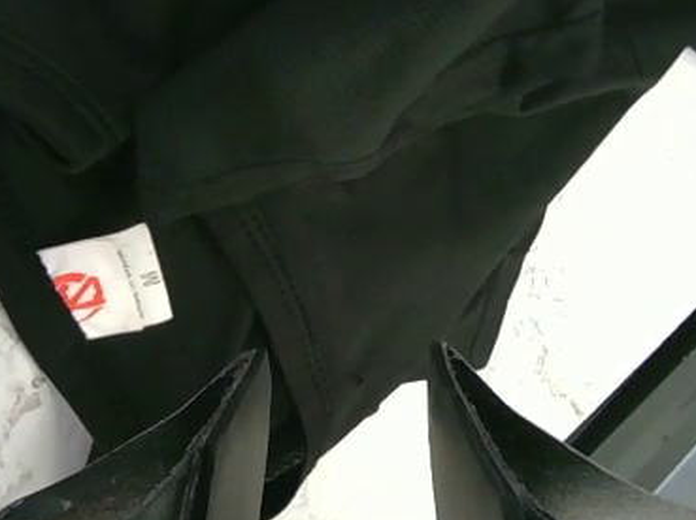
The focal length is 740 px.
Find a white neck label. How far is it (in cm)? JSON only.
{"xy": [106, 283], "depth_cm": 18.4}
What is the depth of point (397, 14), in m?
0.144
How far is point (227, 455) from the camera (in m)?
0.099
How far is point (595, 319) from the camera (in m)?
0.375
